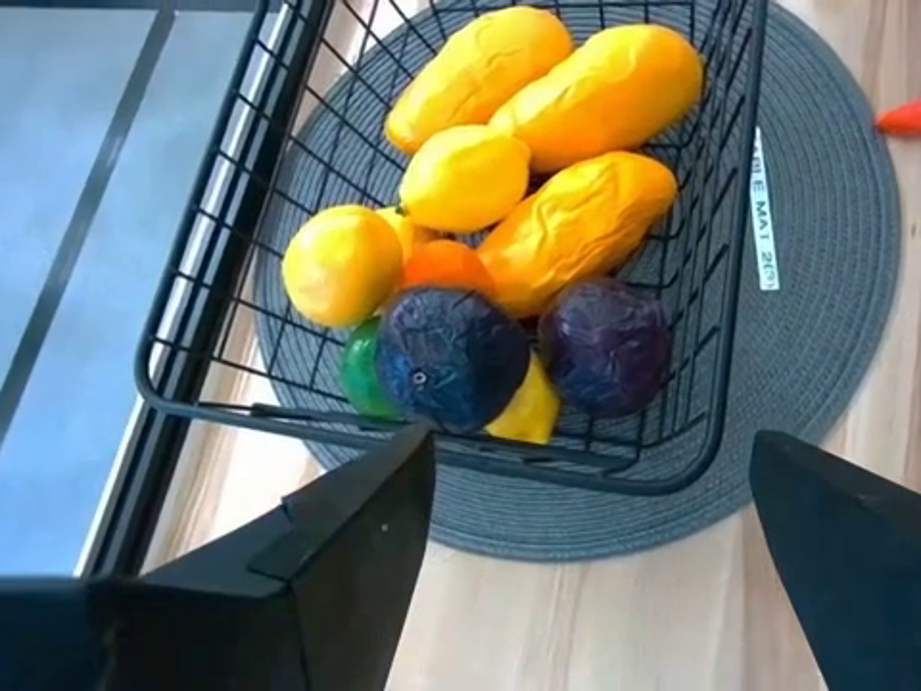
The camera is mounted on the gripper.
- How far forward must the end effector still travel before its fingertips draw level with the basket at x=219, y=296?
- Approximately 27.3cm.
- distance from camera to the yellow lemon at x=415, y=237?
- Approximately 30.4cm.
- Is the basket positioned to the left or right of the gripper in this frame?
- Left.
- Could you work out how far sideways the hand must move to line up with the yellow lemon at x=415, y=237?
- Left by 7.6cm.
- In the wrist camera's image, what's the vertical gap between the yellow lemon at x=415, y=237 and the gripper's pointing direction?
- Up by 0.4cm.
